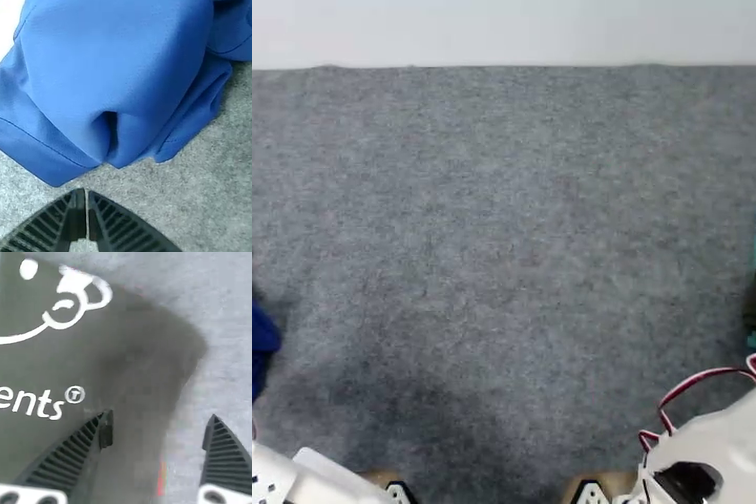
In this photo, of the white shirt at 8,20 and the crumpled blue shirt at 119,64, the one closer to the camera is the crumpled blue shirt.
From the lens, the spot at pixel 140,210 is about 24.0 cm away.
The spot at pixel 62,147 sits 20.8 cm from the camera.
